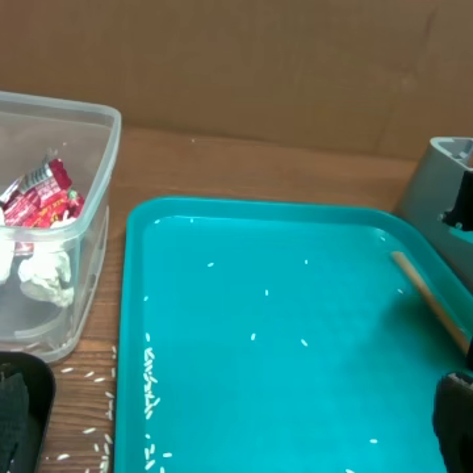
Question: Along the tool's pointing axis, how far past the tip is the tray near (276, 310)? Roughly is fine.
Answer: 8 inches

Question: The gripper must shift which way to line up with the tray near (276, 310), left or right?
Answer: right

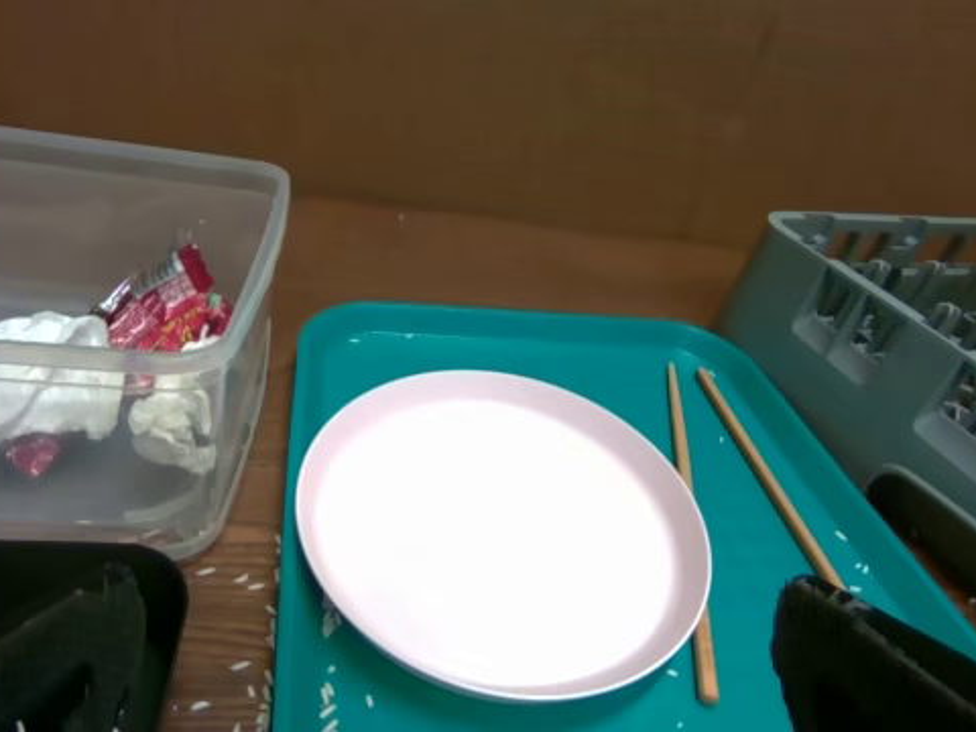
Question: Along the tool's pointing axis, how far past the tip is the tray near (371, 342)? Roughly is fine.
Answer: 12 inches

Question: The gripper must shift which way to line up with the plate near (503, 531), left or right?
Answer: right

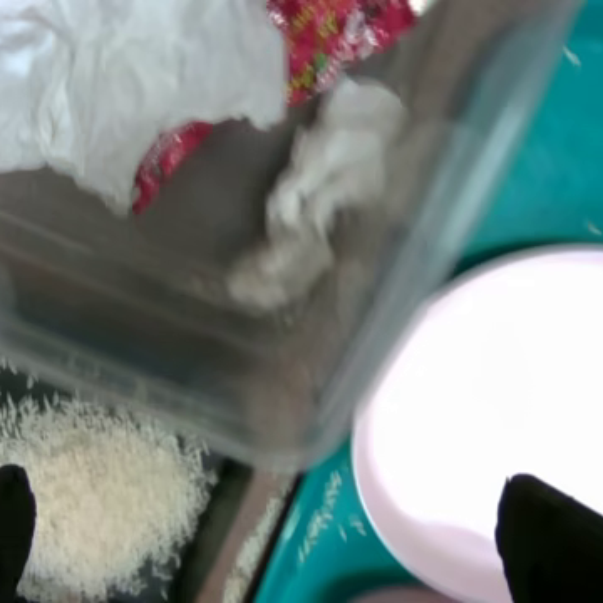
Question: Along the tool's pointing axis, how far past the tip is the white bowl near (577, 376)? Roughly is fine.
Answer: 6 inches

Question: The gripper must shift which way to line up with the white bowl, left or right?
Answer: right

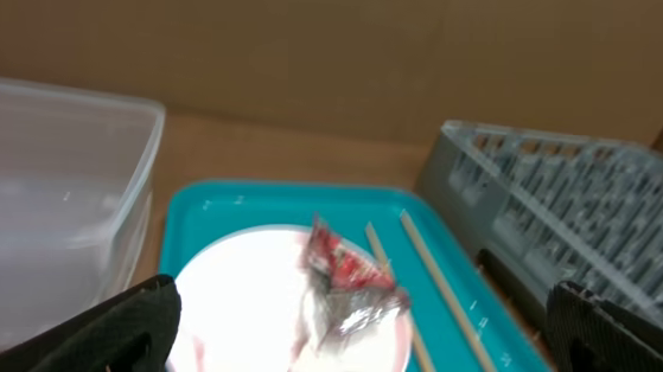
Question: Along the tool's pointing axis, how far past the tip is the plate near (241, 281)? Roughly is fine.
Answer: 7 inches

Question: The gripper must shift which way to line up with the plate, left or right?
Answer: left

